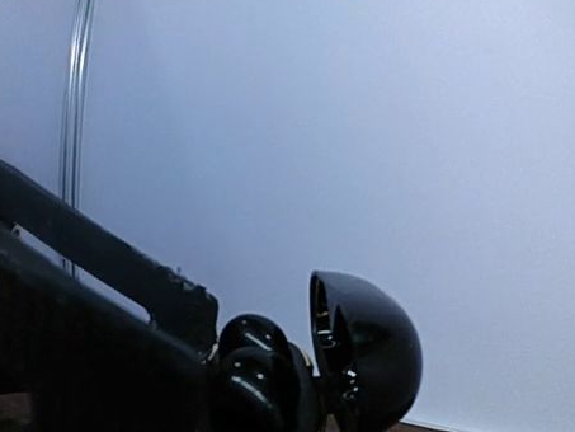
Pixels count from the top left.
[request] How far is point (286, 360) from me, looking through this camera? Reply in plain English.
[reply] Roughly 7.4 cm from the viewpoint.
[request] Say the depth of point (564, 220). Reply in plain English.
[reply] 49.6 cm.
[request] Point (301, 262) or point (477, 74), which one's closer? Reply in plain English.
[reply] Point (477, 74) sits closer.
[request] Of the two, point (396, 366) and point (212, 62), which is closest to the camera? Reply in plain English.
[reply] It's point (396, 366).
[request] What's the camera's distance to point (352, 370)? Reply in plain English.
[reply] The depth is 7.1 cm.
